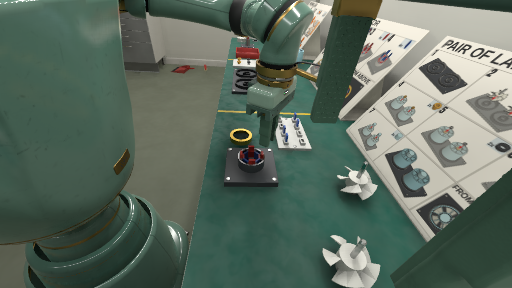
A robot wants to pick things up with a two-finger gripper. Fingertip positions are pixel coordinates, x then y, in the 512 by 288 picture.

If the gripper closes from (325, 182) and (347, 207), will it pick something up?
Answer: No

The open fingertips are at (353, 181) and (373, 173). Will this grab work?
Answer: Yes

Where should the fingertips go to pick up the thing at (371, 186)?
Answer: [[344, 170], [368, 169]]

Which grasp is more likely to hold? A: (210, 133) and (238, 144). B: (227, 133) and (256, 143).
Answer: B

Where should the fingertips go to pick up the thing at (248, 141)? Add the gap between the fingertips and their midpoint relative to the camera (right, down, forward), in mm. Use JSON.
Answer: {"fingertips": [[225, 137], [256, 138]], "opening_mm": 80, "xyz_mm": [-39, -15, 548]}

